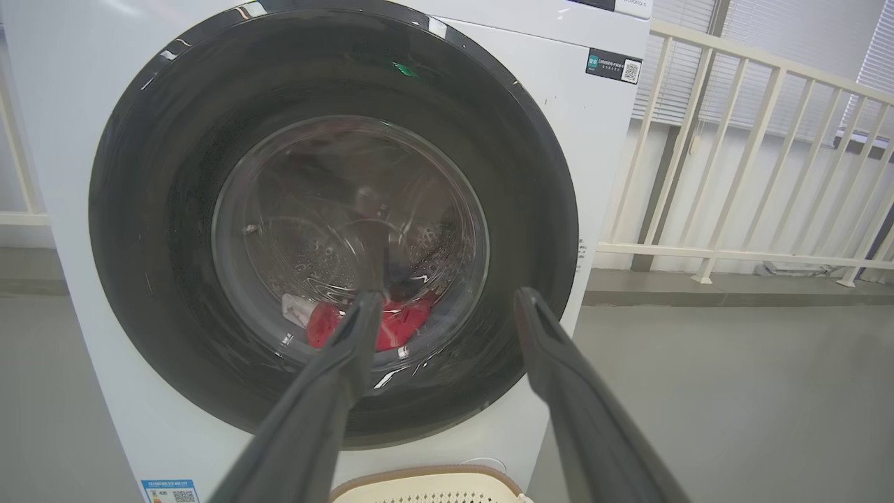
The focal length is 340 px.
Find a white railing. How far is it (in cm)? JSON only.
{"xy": [827, 250], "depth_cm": 164.7}
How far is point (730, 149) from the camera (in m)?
1.38
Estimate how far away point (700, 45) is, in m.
1.17
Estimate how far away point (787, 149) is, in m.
1.37
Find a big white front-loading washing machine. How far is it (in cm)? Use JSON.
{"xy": [281, 140], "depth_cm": 31.5}
